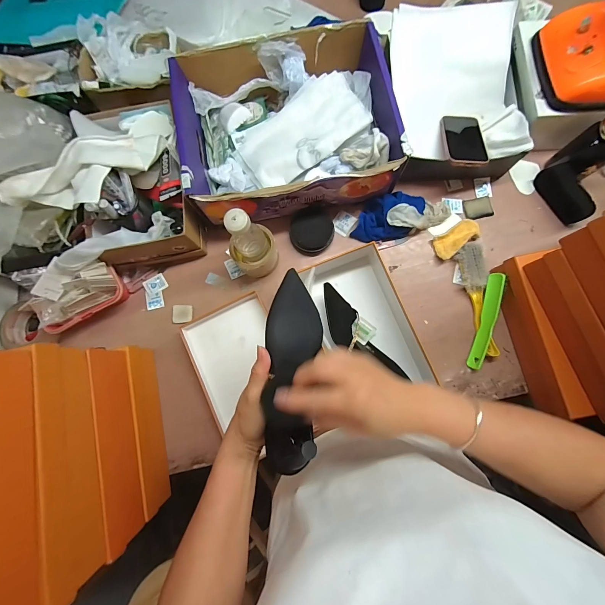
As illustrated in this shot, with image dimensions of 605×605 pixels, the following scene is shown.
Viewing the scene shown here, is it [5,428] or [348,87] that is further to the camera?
[348,87]

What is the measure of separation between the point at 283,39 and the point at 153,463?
0.836 meters

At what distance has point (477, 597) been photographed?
184mm

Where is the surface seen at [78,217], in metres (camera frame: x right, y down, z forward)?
(-0.420, -0.161, 0.570)

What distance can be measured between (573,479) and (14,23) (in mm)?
1373

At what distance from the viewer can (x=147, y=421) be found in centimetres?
56.5

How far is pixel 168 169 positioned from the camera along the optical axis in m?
0.602

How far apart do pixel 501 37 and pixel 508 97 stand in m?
0.117

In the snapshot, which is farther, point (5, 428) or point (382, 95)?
point (382, 95)

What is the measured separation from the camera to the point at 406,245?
644 millimetres

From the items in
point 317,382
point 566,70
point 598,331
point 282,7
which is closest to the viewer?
point 317,382

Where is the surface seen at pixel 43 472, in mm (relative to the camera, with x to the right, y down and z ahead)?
(-293, 193, 355)

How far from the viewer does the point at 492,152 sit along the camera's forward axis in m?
0.582

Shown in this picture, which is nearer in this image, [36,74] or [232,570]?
[232,570]

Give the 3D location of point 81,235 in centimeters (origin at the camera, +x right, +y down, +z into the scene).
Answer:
(-41.3, -12.7, 56.9)

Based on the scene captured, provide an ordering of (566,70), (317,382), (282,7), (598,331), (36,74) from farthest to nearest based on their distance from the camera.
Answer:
(282,7), (36,74), (566,70), (598,331), (317,382)

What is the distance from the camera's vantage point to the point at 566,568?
18.9cm

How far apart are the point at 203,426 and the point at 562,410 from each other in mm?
655

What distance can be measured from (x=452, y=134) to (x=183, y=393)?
77.0 cm

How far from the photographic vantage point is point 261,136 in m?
0.634

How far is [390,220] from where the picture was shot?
610mm

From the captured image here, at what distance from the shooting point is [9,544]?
1.012 ft

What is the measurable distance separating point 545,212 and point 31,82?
115.8cm
